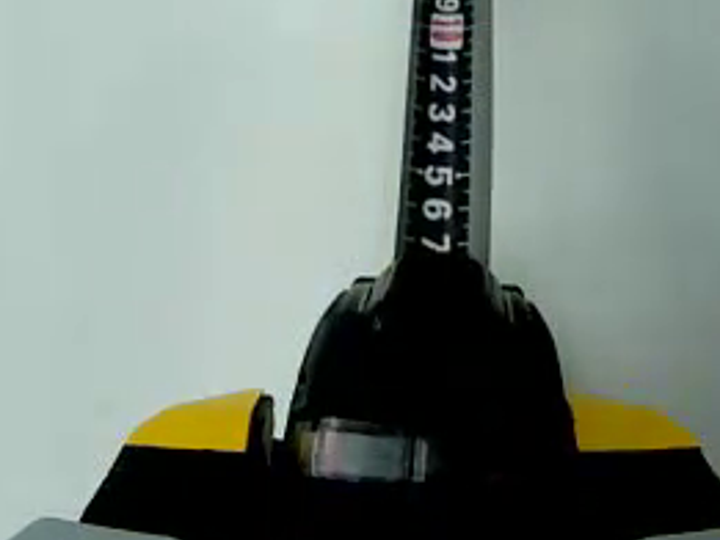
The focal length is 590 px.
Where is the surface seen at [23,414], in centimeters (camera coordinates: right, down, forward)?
(-11.8, 5.7, 17.8)

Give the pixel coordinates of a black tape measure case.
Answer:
[412, 466]

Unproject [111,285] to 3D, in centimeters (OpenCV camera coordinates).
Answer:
(-8.3, 0.8, 18.4)

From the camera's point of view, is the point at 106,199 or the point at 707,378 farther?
the point at 106,199

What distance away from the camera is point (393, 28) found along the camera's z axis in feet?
0.633

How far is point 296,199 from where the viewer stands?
183mm

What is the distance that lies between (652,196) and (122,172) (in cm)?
17.9

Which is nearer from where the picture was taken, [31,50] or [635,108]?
[635,108]

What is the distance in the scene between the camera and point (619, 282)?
16.5cm

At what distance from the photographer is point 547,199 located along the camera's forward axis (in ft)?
0.570

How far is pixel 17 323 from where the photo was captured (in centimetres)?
18.6

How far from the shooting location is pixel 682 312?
0.160 metres

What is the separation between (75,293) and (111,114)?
0.068 meters

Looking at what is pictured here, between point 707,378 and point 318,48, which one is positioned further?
point 318,48

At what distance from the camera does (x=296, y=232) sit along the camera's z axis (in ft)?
0.592

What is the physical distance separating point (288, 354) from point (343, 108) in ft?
0.267

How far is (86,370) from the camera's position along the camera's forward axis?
179 mm

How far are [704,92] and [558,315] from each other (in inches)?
3.79
